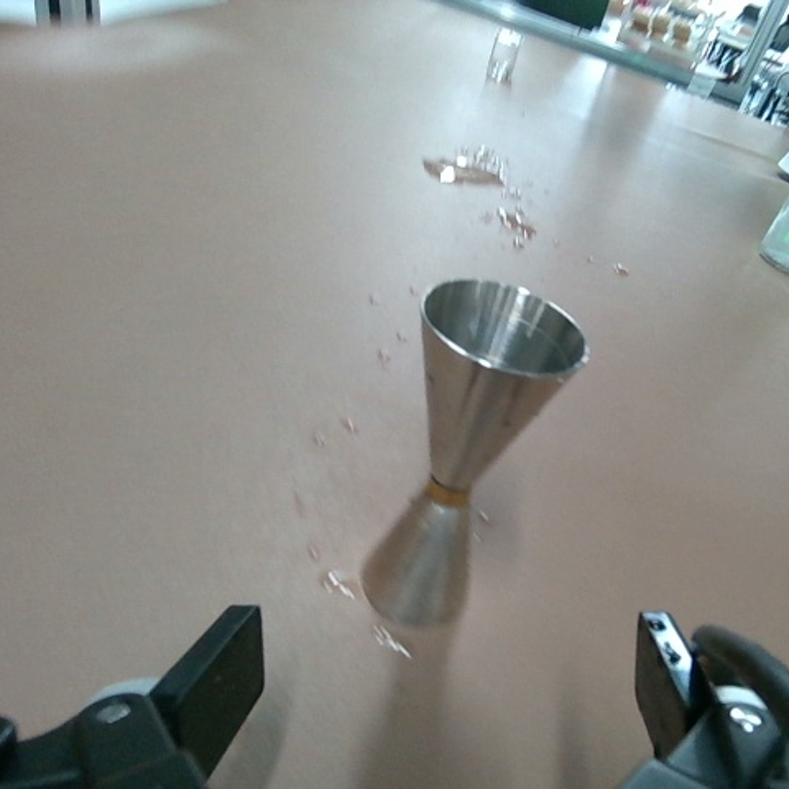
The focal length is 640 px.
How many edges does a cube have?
Twelve edges
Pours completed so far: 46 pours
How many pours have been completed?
46 pours have been completed so far.
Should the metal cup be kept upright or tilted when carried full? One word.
Upright
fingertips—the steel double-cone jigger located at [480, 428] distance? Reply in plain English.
The distance from the fingertips to the steel double-cone jigger located at [480, 428] is 5.6 cm.
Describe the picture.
A metal double-cone jigger stands on a smooth, pinkish-beige surface with scattered drops and small puddles of liquid, with black gripper fingers in the lower corners.
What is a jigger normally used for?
It is used to measure liquids when mixing drinks.
